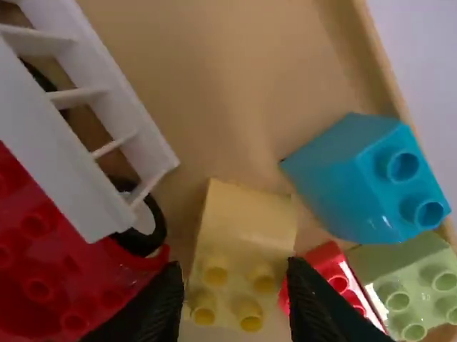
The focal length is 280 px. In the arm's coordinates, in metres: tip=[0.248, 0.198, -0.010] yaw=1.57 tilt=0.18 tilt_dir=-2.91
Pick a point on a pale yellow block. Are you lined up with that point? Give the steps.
Pale yellow block: pixel (246, 221)
Spot straight below the gripper: (236, 274)
Gap right in the picture: about 0.004 m
Gap up in the picture: about 0.020 m
Picture right, in the arm's axes = (cos(yaw), sin(yaw)) = (cos(1.57), sin(1.57)) = (0.001, 1.000)
Picture up, in the arm's axes = (-sin(yaw), cos(yaw)) = (-1.000, 0.001)
Move = gap right * picture right + gap up * picture up = 0.004 * (0.001, 1.000) + 0.020 * (-1.000, 0.001) = (-0.020, 0.004) m
New position = tip + move = (0.248, 0.198) + (-0.020, 0.004) = (0.228, 0.202) m
Length of the move = sqrt((-0.020)^2 + 0.004^2) = 0.02040 m
Lined up (within 0.02 m)? 0.02040 >= 0.02, so no
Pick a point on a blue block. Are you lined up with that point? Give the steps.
Blue block: pixel (357, 179)
Spot straight below the gripper: (236, 274)
Gap right in the picture: about 0.034 m
Gap up in the picture: about 0.037 m
Picture right, in the arm's axes = (cos(yaw), sin(yaw)) = (cos(1.57), sin(1.57)) = (0.001, 1.000)
Picture up, in the arm's axes = (-sin(yaw), cos(yaw)) = (-1.000, 0.001)
Move = gap right * picture right + gap up * picture up = 0.034 * (0.001, 1.000) + 0.037 * (-1.000, 0.001) = (-0.037, 0.034) m
New position = tip + move = (0.248, 0.198) + (-0.037, 0.034) = (0.211, 0.232) m
Length of the move = sqrt((-0.037)^2 + 0.034^2) = 0.050 m
Lined up (within 0.02 m)? 0.050 >= 0.02, so no
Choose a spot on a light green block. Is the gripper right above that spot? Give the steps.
Light green block: pixel (410, 278)
Spot straight below the gripper: (236, 274)
Gap right in the picture: about 0.062 m
Gap up in the picture: about -0.004 m
Picture right, in the arm's axes = (cos(yaw), sin(yaw)) = (cos(1.57), sin(1.57)) = (0.001, 1.000)
Picture up, in the arm's axes = (-sin(yaw), cos(yaw)) = (-1.000, 0.001)
Move = gap right * picture right + gap up * picture up = 0.062 * (0.001, 1.000) + (-0.004) * (-1.000, 0.001) = (0.004, 0.062) m
New position = tip + move = (0.248, 0.198) + (0.004, 0.062) = (0.252, 0.260) m
Length of the move = sqrt(0.004^2 + 0.062^2) = 0.062 m
Lined up (within 0.02 m)? 0.062 >= 0.02, so no
